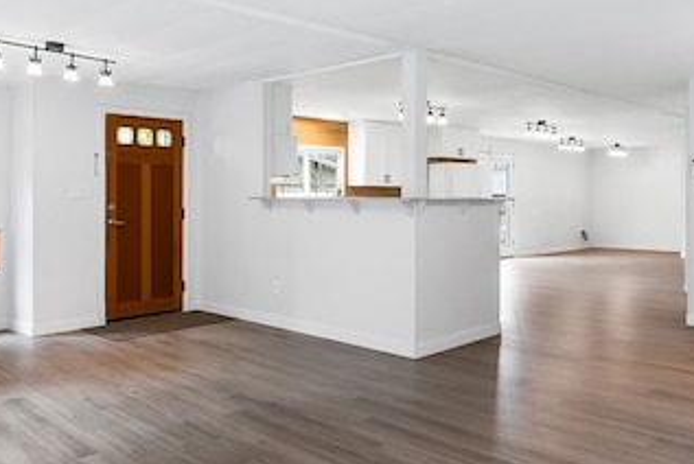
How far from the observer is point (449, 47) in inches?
192

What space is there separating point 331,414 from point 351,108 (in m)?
5.45

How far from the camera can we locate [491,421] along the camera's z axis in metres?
3.61

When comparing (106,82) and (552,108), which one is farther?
(552,108)

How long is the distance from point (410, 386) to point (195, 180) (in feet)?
12.7

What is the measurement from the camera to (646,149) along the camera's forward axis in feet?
44.8

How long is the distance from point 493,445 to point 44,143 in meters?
4.83

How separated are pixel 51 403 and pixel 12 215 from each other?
2952mm

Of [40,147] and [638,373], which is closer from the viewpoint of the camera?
[638,373]

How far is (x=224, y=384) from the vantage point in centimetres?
443

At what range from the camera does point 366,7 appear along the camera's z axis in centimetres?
385

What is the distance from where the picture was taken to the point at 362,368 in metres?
4.75

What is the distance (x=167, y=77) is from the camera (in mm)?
6189

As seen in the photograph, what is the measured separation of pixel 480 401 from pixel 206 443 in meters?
1.60

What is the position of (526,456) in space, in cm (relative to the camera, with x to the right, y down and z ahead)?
(85, 105, 313)

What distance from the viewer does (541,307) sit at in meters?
7.19

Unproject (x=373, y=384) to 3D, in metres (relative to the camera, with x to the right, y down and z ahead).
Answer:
(0.18, 0.99, 4.37)

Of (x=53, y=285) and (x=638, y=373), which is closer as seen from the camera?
(x=638, y=373)

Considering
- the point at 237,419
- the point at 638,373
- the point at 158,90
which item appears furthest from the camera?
the point at 158,90

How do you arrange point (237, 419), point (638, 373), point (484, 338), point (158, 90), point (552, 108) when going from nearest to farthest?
point (237, 419) → point (638, 373) → point (484, 338) → point (158, 90) → point (552, 108)

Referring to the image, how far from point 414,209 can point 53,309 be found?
3543 mm

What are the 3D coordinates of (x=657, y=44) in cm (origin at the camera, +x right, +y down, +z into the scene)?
(228, -137, 467)

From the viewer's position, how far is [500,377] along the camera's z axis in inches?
176
